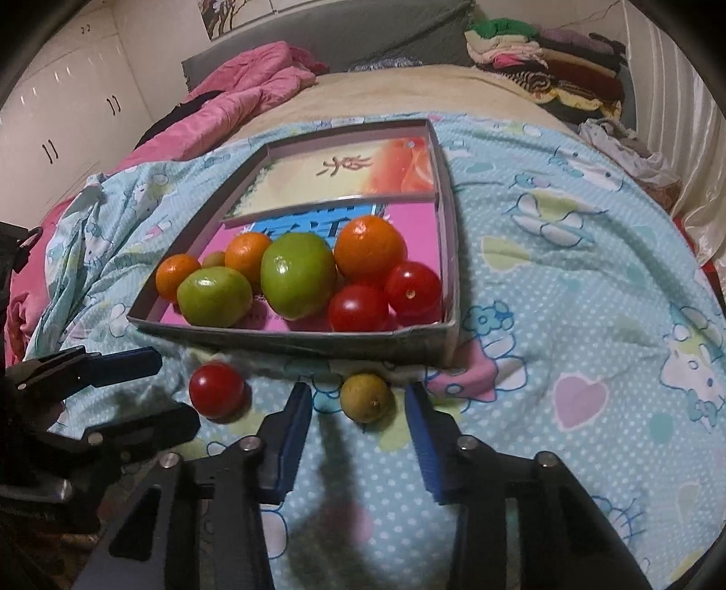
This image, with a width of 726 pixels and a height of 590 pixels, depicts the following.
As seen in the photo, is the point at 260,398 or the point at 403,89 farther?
the point at 403,89

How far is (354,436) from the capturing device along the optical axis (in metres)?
0.124

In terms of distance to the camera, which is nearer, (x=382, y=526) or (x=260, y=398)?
(x=382, y=526)

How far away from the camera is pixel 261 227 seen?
8.99 inches

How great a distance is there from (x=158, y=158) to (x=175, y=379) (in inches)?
21.09

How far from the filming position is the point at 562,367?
0.113 meters

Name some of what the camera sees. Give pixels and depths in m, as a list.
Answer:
- bed cover [567, 327]: 0.123 m
- yellow-brown fruit [366, 397]: 0.117 m

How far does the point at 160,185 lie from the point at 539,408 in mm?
603

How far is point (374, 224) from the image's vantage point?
140 mm

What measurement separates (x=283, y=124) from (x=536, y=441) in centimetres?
64.5

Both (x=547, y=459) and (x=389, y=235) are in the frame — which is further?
(x=389, y=235)

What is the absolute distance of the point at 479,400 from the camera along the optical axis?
117 mm

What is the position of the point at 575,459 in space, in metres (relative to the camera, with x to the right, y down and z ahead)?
(0.100, 0.066, 0.088)

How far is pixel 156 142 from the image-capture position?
43.9 centimetres

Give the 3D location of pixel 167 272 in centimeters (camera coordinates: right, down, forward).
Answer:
(-14.3, -3.4, 17.0)

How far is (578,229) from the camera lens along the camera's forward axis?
149mm

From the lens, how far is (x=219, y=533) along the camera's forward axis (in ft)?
0.136

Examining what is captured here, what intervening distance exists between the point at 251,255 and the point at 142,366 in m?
0.103
